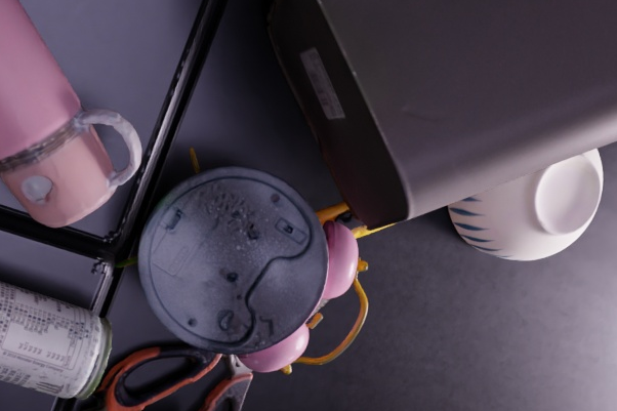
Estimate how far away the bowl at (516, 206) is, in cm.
68.2
